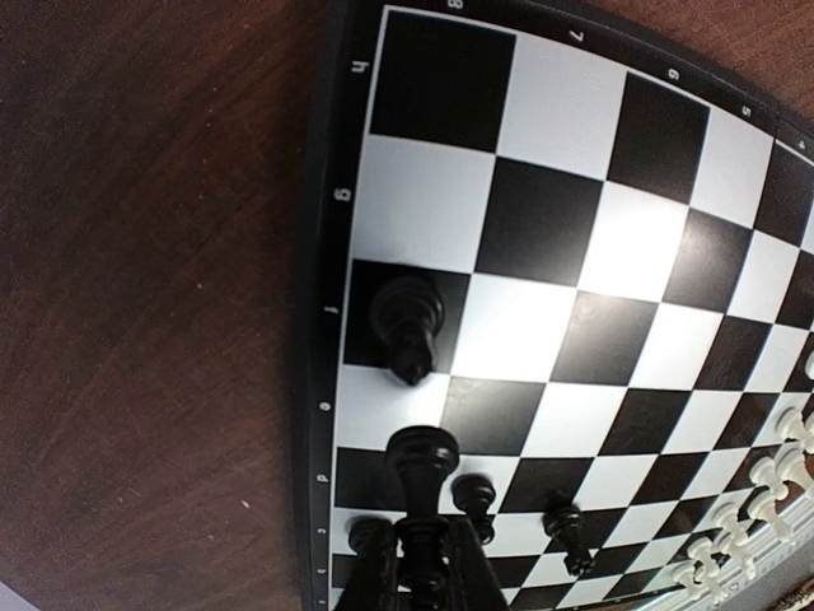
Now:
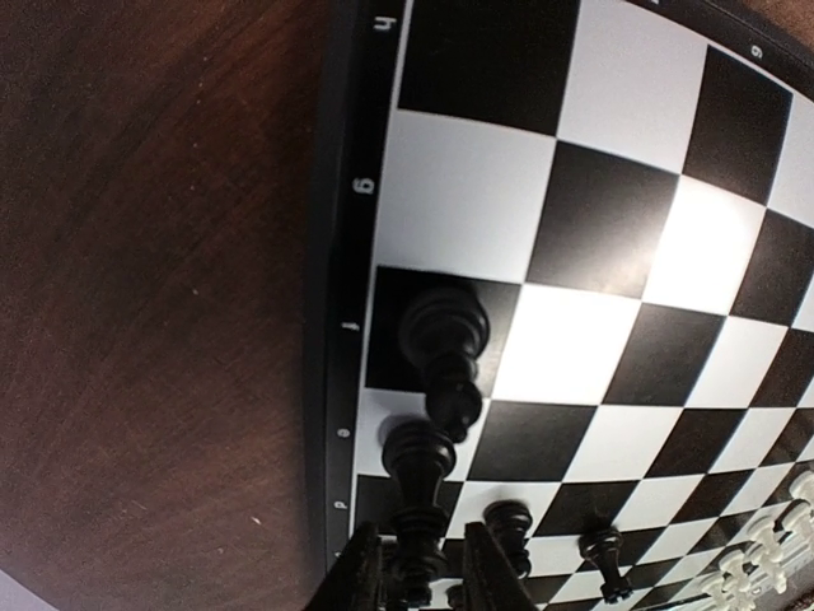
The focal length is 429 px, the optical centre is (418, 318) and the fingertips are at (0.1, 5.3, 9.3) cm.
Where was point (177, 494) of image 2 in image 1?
[172, 479]
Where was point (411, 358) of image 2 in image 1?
[382, 335]
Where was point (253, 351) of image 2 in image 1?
[248, 338]
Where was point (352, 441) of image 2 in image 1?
[333, 414]
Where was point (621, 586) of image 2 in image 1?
[582, 557]
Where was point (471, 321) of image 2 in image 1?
[429, 302]
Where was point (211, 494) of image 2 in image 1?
[204, 478]
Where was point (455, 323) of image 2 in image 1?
[416, 303]
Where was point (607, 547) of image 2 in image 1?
[568, 523]
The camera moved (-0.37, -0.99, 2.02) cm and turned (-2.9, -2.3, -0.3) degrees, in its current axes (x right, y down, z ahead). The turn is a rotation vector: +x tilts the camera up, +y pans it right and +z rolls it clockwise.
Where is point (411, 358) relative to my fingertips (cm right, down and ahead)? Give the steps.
Match in image 1: (382, 335)
Lens distortion: small
With the camera's turn undone = (382, 335) rotated by (2.9, 2.3, 0.3) degrees = (399, 313)
Shift in y = 313 - 358 = -45 px
Pixels from centre = 313 - 318 = -5 px
Depth = (focal length * move down - pixels from centre * move ahead) / shift = (429 * (-0.99) - (-5) * 2.02) / (-45) = (-424.71 - (-10.1)) / (-45) = -414.61 / (-45) = 9.2 cm
Right of the camera = (x - centre x) * depth / focal length = (411 - 418) * 9.2 / 429 = -0.2 cm
Down from the camera = (y - centre y) * depth / focal length = (358 - 318) * 9.2 / 429 = 0.9 cm
From the fingertips = (right, down, depth) - fingertips = (-0.2, 0.9, 9.2) - (0.1, 5.3, 9.3) = (-0.3, -4.4, -0.1) cm
Between the fingers? no
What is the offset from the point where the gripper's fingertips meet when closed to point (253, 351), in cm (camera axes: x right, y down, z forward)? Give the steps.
Match in image 1: (248, 338)
Lens distortion: small
With the camera's turn undone = (248, 338) rotated by (2.9, 2.3, 0.3) degrees = (268, 315)
Shift in y = 315 - 351 = -36 px
Pixels from centre = 315 - 318 = -3 px
Depth = (focal length * move down - pixels from centre * move ahead) / shift = (429 * (-0.99) - (-3) * 2.02) / (-36) = (-424.71 - (-6.06)) / (-36) = -418.65 / (-36) = 11.6 cm
Right of the camera: about -4.7 cm
Down from the camera: about 1.0 cm
From the fingertips = (right, down, depth) - fingertips = (-4.7, 1.0, 11.6) - (0.1, 5.3, 9.3) = (-4.8, -4.3, 2.3) cm
Between the fingers? no
